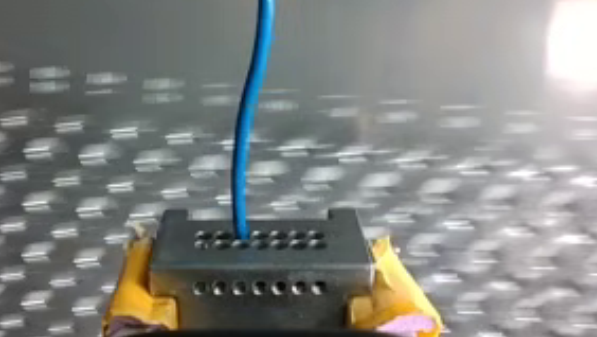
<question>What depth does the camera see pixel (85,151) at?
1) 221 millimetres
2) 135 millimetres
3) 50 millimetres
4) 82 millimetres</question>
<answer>1</answer>
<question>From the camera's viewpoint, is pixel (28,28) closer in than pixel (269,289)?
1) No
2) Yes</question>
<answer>1</answer>
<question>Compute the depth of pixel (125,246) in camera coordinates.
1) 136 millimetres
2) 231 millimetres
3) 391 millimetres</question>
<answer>2</answer>
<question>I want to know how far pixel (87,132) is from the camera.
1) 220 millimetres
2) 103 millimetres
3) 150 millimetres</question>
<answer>1</answer>
